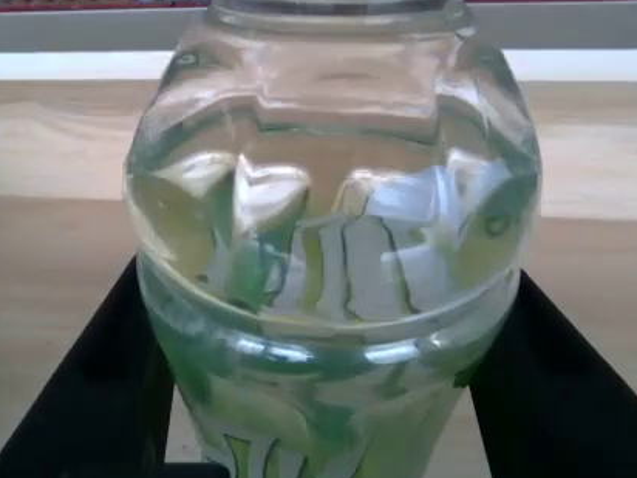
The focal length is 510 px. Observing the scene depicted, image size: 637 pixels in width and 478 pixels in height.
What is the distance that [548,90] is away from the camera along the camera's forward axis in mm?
394

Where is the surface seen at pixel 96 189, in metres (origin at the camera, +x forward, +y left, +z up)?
(0.484, 0.219, 0.049)

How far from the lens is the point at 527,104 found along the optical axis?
405 mm

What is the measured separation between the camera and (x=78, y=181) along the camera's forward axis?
481mm

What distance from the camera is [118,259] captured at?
40.6cm

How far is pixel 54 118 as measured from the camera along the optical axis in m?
0.446

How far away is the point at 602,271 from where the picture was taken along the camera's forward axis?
15.77 inches

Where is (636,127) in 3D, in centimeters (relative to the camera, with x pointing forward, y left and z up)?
(40.9, -24.4, 8.6)

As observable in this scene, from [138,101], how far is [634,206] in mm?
436

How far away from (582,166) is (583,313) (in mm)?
133

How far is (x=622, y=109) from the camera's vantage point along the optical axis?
0.402 metres

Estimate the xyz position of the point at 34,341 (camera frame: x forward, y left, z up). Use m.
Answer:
(0.331, 0.194, -0.070)

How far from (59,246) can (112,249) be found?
0.158 feet

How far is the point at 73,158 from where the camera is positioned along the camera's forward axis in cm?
46.9

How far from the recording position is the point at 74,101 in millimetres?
436
